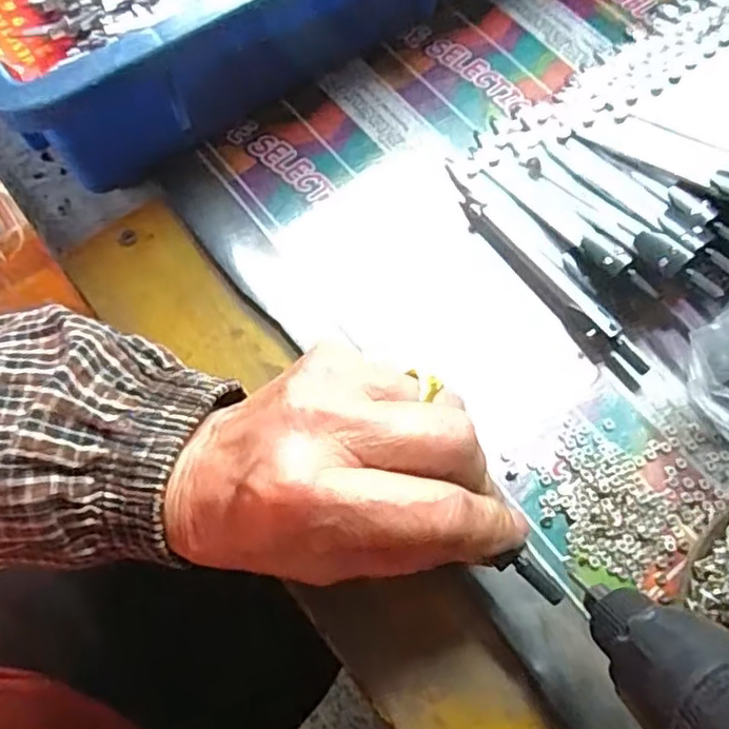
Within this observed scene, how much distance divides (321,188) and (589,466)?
0.179 metres

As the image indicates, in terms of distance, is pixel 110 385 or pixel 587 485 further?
pixel 587 485

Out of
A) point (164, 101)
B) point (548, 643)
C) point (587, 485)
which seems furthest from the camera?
point (164, 101)

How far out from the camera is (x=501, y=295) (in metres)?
0.306

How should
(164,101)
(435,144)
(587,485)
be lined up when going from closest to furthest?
(587,485) < (164,101) < (435,144)

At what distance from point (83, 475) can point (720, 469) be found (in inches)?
9.32

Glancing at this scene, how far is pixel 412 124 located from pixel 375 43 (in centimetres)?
5.4

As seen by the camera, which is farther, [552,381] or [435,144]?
[435,144]

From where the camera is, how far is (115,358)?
24.4 cm

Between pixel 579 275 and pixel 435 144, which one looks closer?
pixel 579 275

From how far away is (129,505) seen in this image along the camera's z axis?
8.72 inches

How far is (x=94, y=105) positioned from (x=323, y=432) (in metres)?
0.176

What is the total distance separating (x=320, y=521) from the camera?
18.1cm

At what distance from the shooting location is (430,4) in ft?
1.166

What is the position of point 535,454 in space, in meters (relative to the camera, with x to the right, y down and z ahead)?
(0.068, 0.036, 0.270)

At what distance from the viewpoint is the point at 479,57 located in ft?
1.193

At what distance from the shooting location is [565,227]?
30.2cm

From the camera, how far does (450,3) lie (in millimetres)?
376

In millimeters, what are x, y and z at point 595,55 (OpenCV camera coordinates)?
(124, -165, 363)

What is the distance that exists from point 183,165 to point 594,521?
0.254m

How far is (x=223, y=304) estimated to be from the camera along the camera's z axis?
11.92 inches

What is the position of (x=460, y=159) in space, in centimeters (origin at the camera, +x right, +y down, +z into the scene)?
(4.7, -10.0, 33.1)

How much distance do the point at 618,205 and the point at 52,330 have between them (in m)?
0.238
